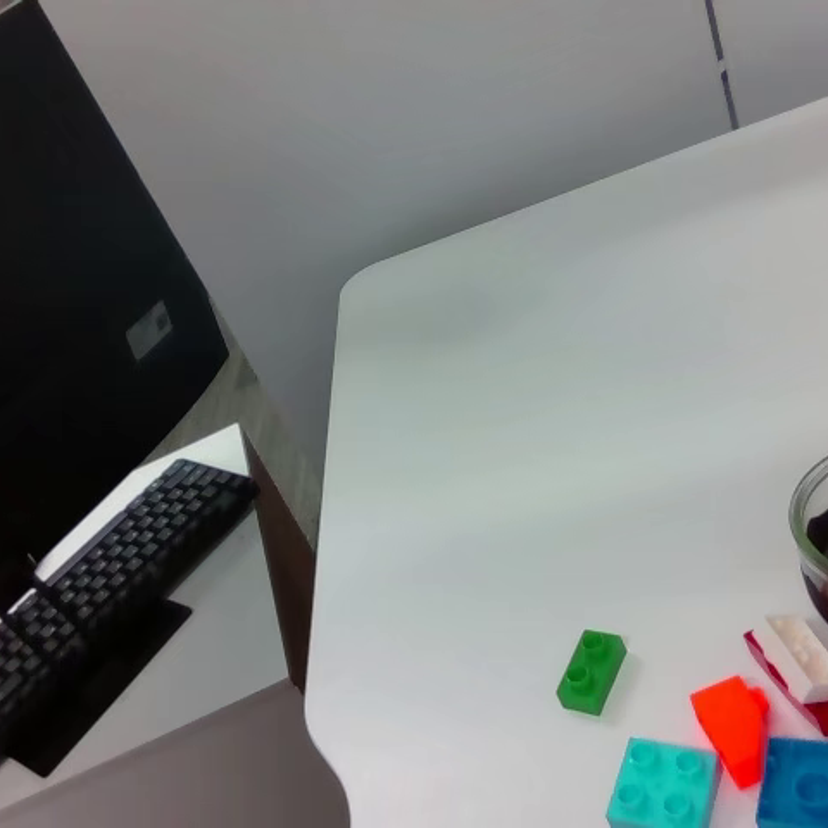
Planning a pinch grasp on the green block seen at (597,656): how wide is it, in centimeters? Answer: About 1.8 cm, judging by the image.
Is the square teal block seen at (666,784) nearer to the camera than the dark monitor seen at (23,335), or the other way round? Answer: Should be the square teal block.
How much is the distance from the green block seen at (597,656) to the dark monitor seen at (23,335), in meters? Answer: Somewhere around 0.546 m.
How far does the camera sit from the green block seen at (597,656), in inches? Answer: 15.8 in.
